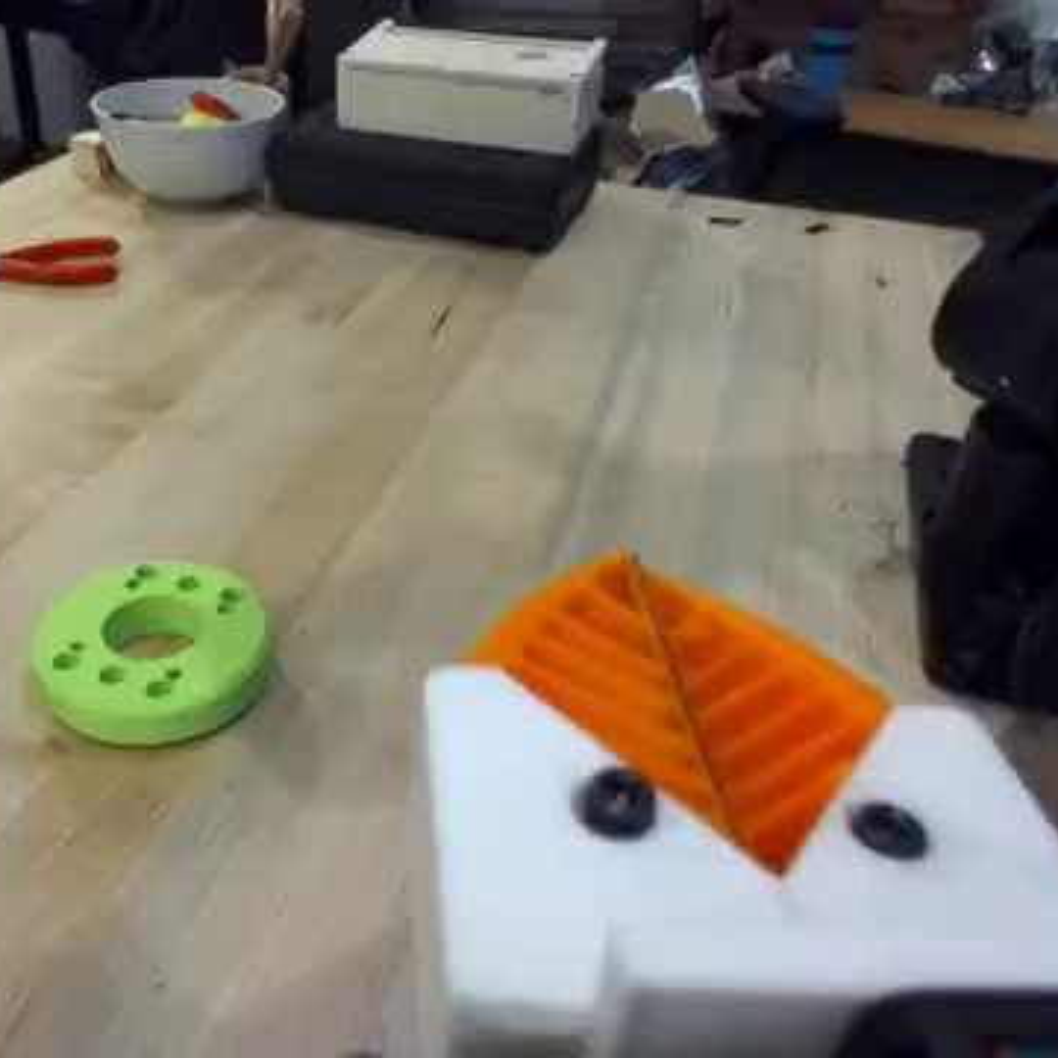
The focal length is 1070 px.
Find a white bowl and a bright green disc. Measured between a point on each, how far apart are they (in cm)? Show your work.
White bowl: pixel (183, 163), depth ≈ 80.4 cm
Bright green disc: pixel (130, 700), depth ≈ 37.1 cm
Difference across the image ≈ 34.4 cm
Depth difference = 80.4 − 37.1 = 43.3 cm
Straight-line distance = √(difference across the image² + depth difference²) = √(34.4² + 43.3²) = 55.3 cm
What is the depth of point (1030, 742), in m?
0.397
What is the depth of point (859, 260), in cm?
79.5
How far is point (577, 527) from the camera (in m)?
0.500
